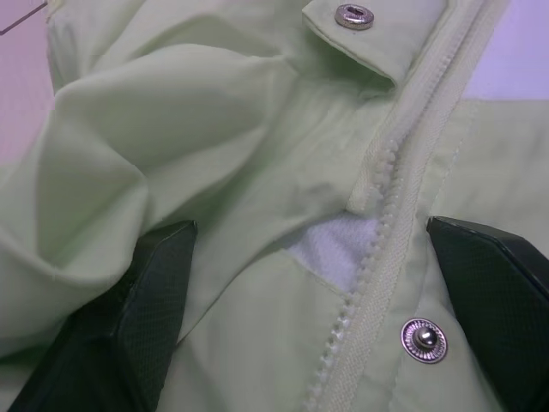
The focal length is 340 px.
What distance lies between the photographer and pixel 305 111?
0.353ft

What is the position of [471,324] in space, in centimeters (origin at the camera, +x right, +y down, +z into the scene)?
(4.7, 2.8, 8.0)

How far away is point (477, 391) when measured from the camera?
0.075m

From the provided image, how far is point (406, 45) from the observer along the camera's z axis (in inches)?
4.30

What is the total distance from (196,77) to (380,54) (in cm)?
6.0

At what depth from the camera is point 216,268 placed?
0.090 m

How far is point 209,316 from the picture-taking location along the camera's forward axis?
0.086 meters

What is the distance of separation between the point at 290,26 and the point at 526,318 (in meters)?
0.102

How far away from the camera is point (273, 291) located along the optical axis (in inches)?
3.41

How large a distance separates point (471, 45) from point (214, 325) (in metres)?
0.128

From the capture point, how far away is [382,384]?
0.073m

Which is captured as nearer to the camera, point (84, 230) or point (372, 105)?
point (84, 230)

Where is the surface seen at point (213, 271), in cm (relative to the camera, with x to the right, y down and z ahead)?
(-1.6, 1.7, 9.0)

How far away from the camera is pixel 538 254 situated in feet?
0.218

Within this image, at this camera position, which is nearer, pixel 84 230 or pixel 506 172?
pixel 84 230

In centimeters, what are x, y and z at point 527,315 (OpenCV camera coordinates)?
(4.7, 2.0, 6.3)

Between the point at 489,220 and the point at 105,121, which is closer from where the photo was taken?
the point at 105,121

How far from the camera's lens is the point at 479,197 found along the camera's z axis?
0.318 feet

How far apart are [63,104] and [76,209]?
0.019 meters

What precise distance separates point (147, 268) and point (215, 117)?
1.59 inches
